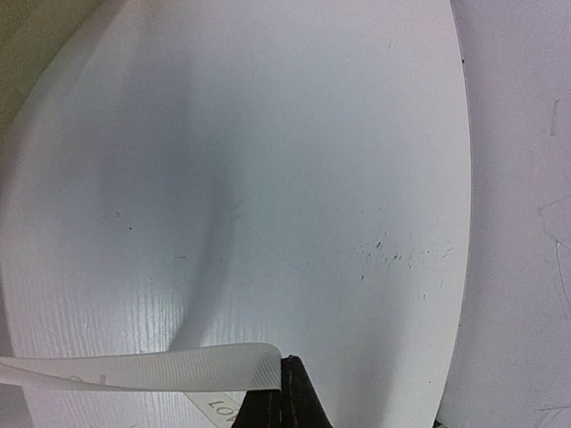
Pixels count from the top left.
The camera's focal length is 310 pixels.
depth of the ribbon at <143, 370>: 17.8 cm
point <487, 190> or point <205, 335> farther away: point <487, 190>
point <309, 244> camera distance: 24.0 cm
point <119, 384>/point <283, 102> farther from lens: point <283, 102>
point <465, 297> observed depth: 33.4 cm
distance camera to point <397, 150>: 27.4 cm
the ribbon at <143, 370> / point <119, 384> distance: 2.3 cm
